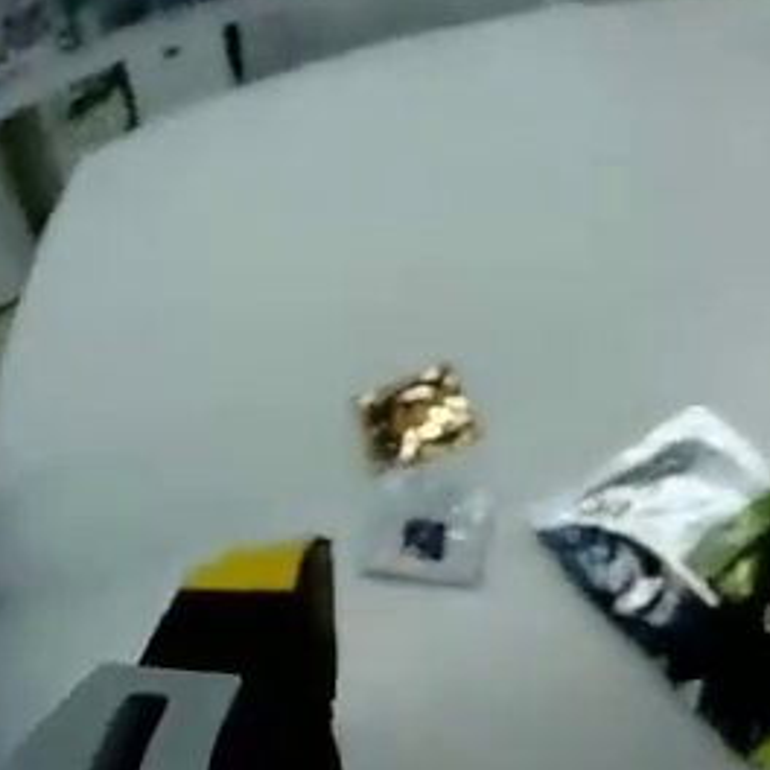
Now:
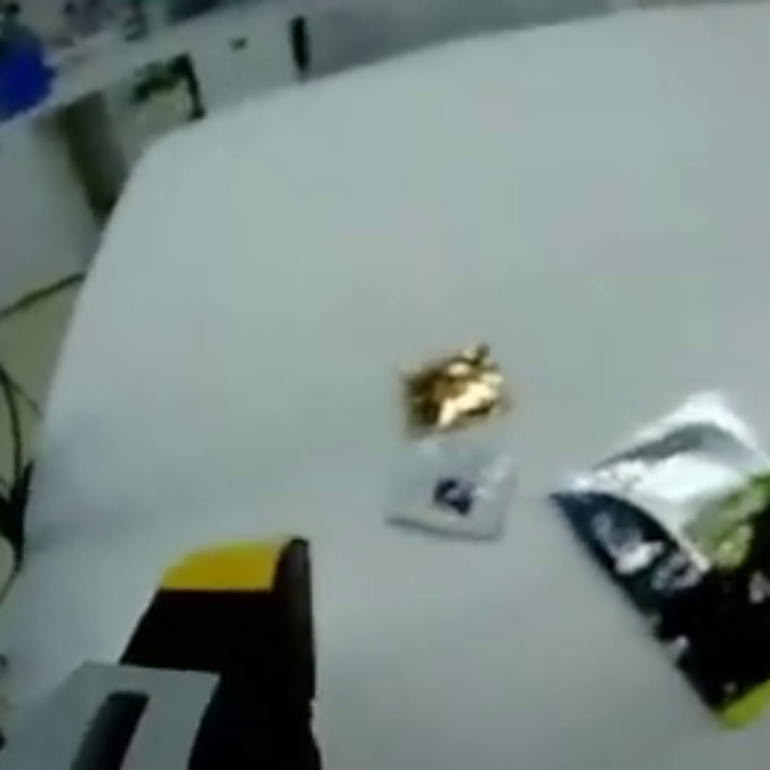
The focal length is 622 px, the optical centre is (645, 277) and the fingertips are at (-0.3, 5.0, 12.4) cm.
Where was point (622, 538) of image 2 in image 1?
[618, 573]
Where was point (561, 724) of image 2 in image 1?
out of view
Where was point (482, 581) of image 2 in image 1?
[467, 633]
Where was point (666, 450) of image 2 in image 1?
[657, 472]
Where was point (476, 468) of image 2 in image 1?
[447, 505]
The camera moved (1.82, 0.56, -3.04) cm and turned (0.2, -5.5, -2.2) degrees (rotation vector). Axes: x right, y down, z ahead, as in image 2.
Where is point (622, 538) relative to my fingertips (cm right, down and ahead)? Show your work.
In image 1: (618, 573)
Lens distortion: large, but it has little effect on this depth
Corrected for the turn = (618, 573) rotated by (-0.2, 5.5, 2.2) degrees = (666, 575)
Disparity in x = 666 - 622 = 44 px
Pixels from centre = 666 - 645 = 21 px
Depth = (focal length * move right - pixels from centre * move ahead) / disparity = (622 * 1.82 - 21 * (-3.04)) / 44 = (1132.04 - (-63.84)) / 44 = 1195.88 / 44 = 27.2 cm
Right of the camera ≈ -1.0 cm
Down from the camera ≈ 12.2 cm
Offset = (right, down, depth) - fingertips = (-1.0, 12.2, 27.2) - (-0.3, 5.0, 12.4) = (-0.7, 7.2, 14.8) cm
Between the fingers? no
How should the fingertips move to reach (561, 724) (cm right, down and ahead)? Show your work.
In image 1: out of view, so can't triangulate
Depth ≈ 20.4 cm
Right of the camera ≈ -3.4 cm
Down from the camera ≈ 18.3 cm
Offset = (right, down, depth) - fingertips = (-3.4, 18.3, 20.4) - (-0.3, 5.0, 12.4) = (-3.1, 13.3, 8.0) cm
Between the fingers? no
